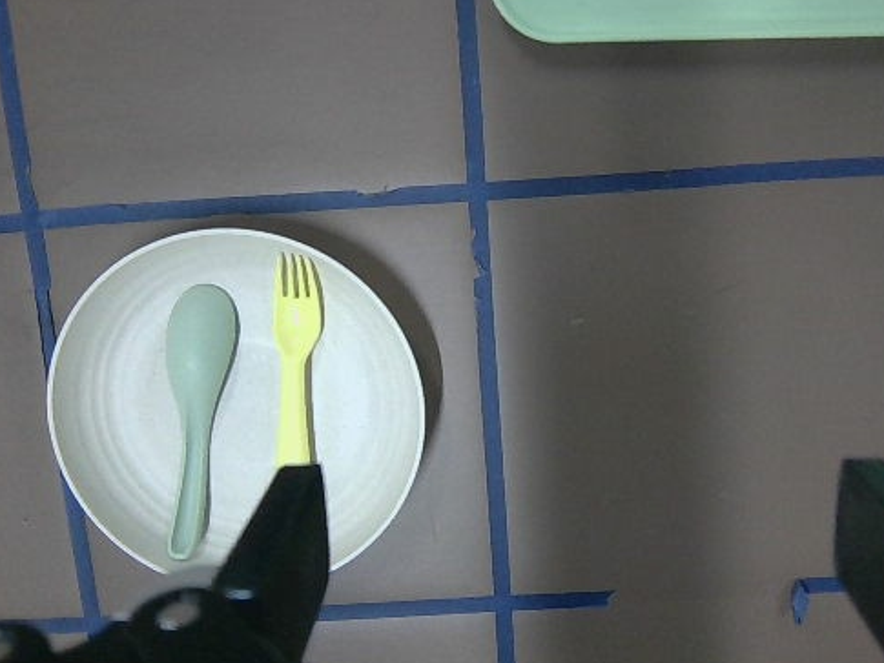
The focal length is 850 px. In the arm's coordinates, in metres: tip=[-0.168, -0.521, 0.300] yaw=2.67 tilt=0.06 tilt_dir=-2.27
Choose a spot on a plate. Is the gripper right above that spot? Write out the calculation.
Plate: pixel (115, 436)
Spot straight below the gripper: (544, 270)
Error right in the picture: about -0.237 m
Error up in the picture: about -0.088 m
Picture right, in the arm's axes = (cos(yaw), sin(yaw)) = (cos(2.67), sin(2.67)) = (-0.891, 0.454)
Picture up, in the arm's axes = (-sin(yaw), cos(yaw)) = (-0.454, -0.891)
Move = error right * picture right + error up * picture up = -0.237 * (-0.891, 0.454) + (-0.088) * (-0.454, -0.891) = (0.251, -0.029) m
New position = tip + move = (-0.168, -0.521) + (0.251, -0.029) = (0.083, -0.550) m
Length of the move = sqrt(0.251^2 + (-0.029)^2) = 0.253 m
Lined up (within 0.02 m)? 0.253 >= 0.02, so no
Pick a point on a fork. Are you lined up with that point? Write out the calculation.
Fork: pixel (298, 317)
Spot straight below the gripper: (544, 270)
Error right in the picture: about -0.131 m
Error up in the picture: about -0.022 m
Picture right, in the arm's axes = (cos(yaw), sin(yaw)) = (cos(2.67), sin(2.67)) = (-0.891, 0.454)
Picture up, in the arm's axes = (-sin(yaw), cos(yaw)) = (-0.454, -0.891)
Move = error right * picture right + error up * picture up = -0.131 * (-0.891, 0.454) + (-0.022) * (-0.454, -0.891) = (0.127, -0.040) m
New position = tip + move = (-0.168, -0.521) + (0.127, -0.040) = (-0.041, -0.561) m
Length of the move = sqrt(0.127^2 + (-0.040)^2) = 0.133 m
Lined up (within 0.02 m)? 0.133 >= 0.02, so no
